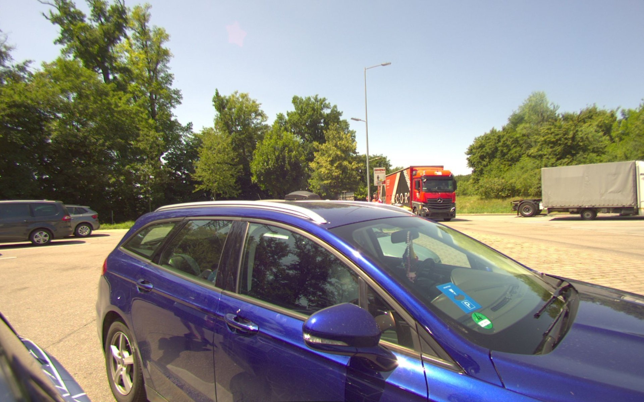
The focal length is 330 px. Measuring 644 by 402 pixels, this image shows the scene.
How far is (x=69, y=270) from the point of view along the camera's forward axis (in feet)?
25.5

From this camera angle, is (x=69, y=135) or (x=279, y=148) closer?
(x=69, y=135)

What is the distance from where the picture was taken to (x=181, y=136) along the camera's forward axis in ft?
141

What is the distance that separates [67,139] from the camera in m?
23.0

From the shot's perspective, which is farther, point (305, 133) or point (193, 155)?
point (305, 133)

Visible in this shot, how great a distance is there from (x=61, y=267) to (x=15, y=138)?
18642 mm

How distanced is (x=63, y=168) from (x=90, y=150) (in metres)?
2.27

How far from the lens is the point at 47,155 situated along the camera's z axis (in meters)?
24.8

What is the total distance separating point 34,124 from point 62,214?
1710 cm

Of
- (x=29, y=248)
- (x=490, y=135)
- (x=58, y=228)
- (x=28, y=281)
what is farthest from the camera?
(x=490, y=135)

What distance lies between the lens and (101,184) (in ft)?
80.1

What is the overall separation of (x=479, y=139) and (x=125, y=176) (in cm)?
4441

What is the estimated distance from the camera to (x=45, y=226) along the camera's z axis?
12669 millimetres

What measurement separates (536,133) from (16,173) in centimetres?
5300

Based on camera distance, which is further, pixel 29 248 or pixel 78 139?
pixel 78 139

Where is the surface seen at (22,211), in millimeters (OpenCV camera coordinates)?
(-10878, 435, 12348)

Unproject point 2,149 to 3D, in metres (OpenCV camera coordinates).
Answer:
(-19.44, -3.04, 20.67)

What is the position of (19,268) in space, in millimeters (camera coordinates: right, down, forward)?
(-7152, 1620, 8058)

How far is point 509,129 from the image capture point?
49.5 m

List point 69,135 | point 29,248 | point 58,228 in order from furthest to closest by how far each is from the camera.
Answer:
point 69,135
point 58,228
point 29,248

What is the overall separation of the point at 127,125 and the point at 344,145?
61.1 feet

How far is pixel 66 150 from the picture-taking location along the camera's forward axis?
24.3 meters

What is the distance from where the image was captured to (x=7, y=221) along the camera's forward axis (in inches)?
474
